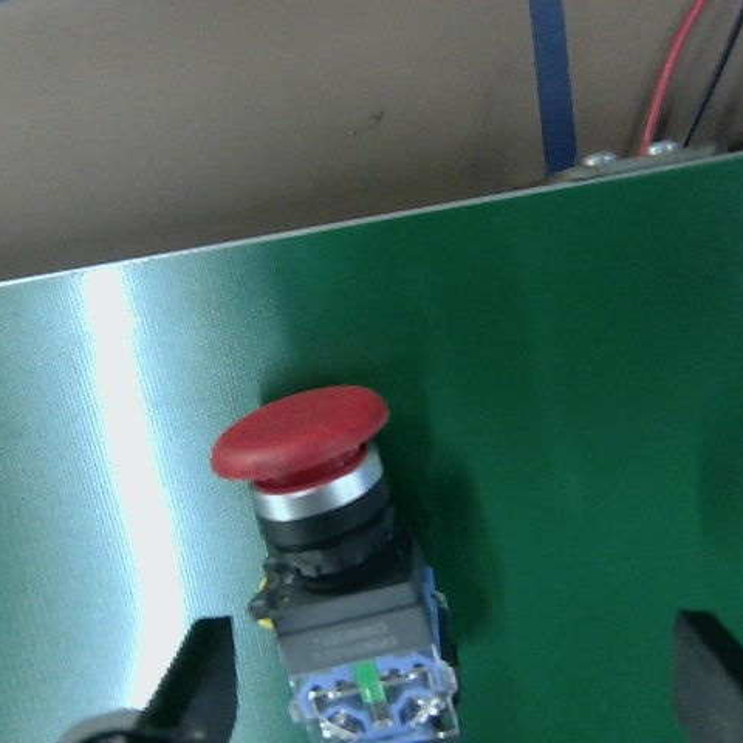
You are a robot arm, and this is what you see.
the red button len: 0.038 m
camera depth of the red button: 0.145 m
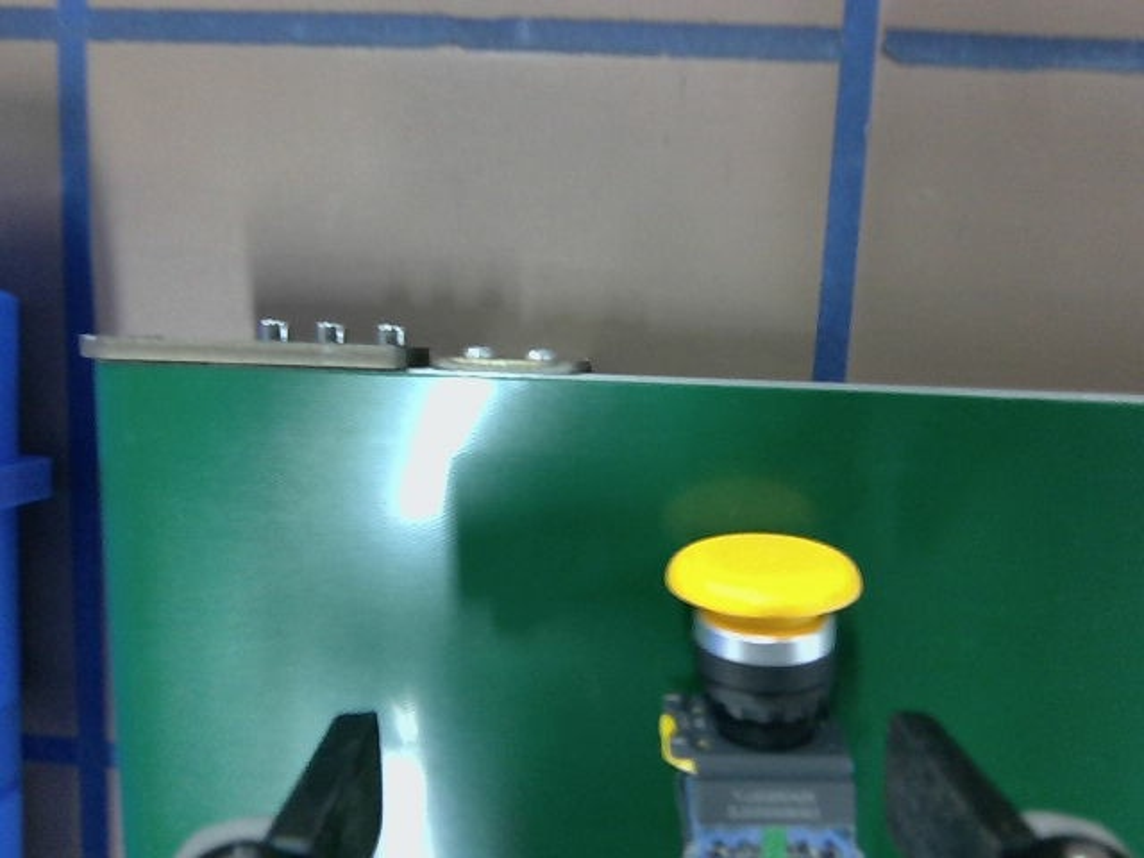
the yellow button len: 0.043 m
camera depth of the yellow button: 0.179 m
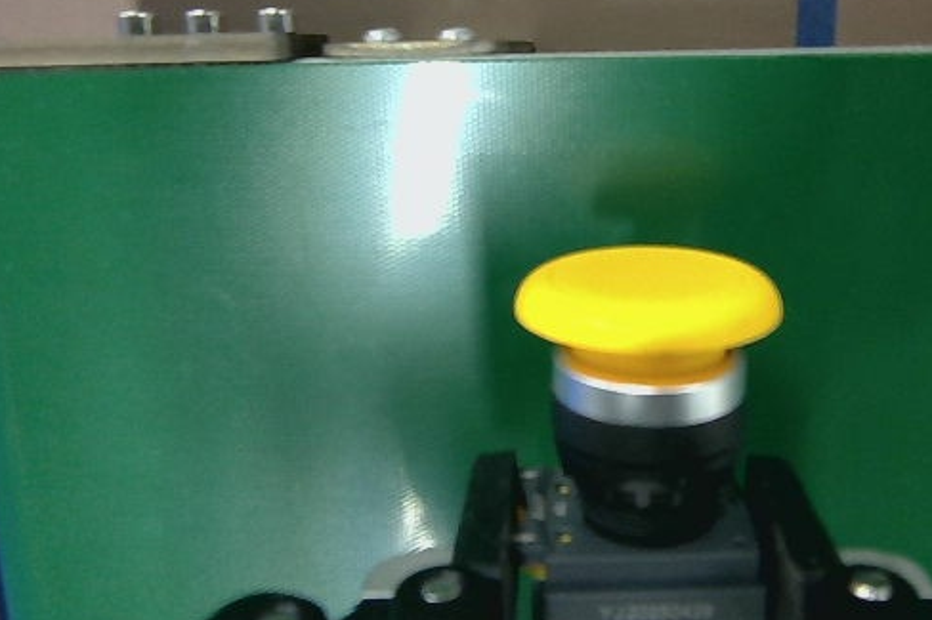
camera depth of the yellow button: 0.132 m
